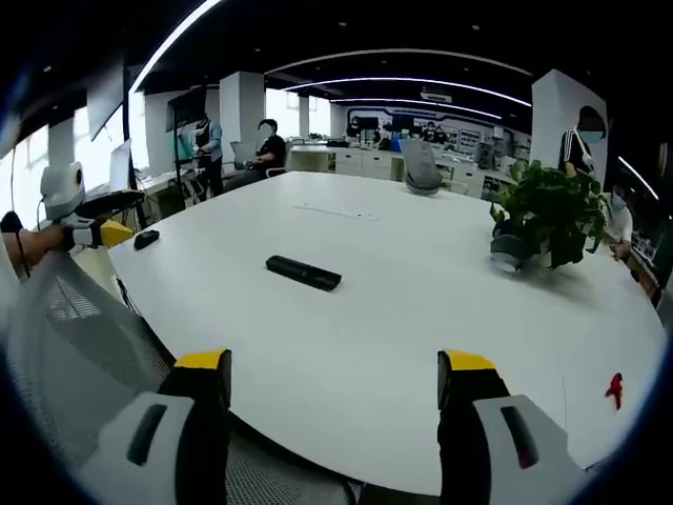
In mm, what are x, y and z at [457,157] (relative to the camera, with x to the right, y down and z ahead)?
(1827, -1407, 2696)

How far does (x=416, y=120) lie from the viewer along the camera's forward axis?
14.848 ft

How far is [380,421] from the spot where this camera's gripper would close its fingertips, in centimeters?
14.2

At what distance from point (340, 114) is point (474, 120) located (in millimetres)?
3638

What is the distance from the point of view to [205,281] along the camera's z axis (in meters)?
0.39

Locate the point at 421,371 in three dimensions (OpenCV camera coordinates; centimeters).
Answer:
(10.9, 15.1, 23.3)

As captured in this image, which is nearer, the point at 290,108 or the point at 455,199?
the point at 455,199

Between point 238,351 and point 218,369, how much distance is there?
0.678ft

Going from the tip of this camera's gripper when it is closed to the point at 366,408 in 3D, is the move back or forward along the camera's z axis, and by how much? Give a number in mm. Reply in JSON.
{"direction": "forward", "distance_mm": 69}

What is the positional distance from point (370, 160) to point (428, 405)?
279.9cm

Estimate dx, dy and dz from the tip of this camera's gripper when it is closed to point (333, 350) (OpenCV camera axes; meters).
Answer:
(-0.012, 0.074, 0.141)

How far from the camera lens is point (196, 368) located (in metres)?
0.08

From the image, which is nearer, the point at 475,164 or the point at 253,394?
the point at 253,394

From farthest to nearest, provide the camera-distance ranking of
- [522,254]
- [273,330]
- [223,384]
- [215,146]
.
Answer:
[215,146] → [522,254] → [273,330] → [223,384]

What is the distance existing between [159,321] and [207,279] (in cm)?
13.8

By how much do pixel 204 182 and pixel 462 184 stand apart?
2963mm

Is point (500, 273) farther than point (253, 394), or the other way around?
point (500, 273)

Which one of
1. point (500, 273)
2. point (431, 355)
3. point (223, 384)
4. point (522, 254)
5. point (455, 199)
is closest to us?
point (223, 384)

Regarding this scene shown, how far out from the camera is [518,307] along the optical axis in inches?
12.09

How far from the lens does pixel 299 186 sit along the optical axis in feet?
3.32

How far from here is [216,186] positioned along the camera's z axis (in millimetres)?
2343

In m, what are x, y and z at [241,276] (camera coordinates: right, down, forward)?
(-0.183, 0.047, 0.405)

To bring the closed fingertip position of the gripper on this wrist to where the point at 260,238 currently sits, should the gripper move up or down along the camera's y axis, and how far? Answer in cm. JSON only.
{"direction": "up", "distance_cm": 9.1}

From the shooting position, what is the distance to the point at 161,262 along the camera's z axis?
437mm

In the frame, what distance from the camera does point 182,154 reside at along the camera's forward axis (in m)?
1.52

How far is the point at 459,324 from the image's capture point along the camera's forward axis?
296 millimetres

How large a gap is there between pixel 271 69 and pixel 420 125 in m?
3.54
